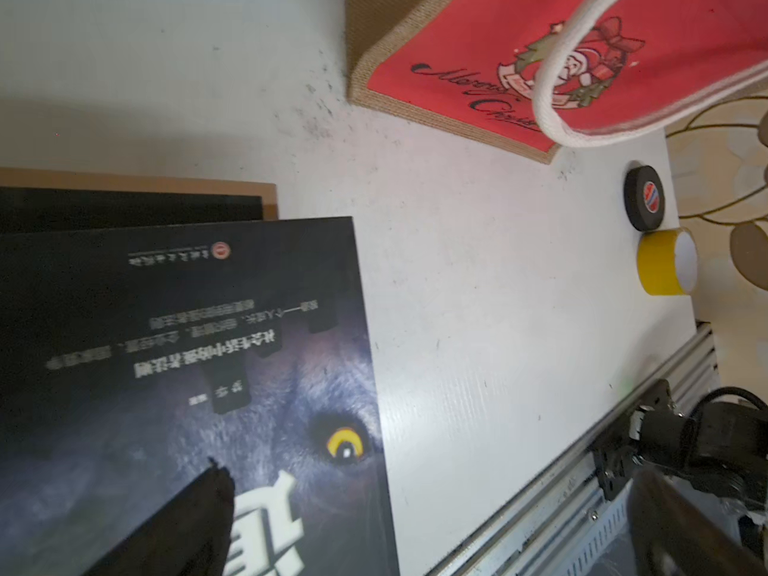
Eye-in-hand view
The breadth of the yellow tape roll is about 85 mm.
